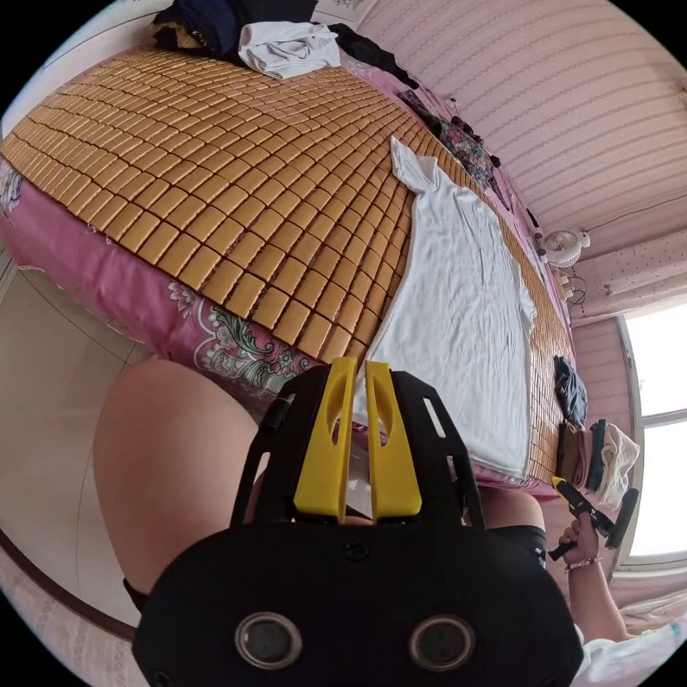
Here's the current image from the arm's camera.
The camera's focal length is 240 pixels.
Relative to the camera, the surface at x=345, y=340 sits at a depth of 0.226 m.
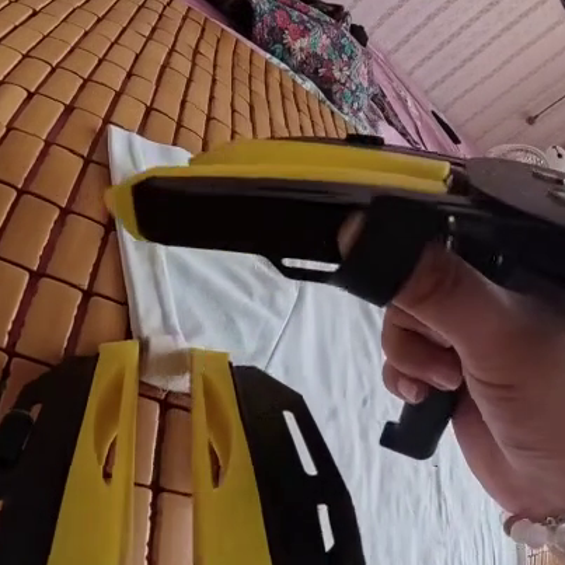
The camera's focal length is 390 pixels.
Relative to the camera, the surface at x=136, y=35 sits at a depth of 0.289 m.
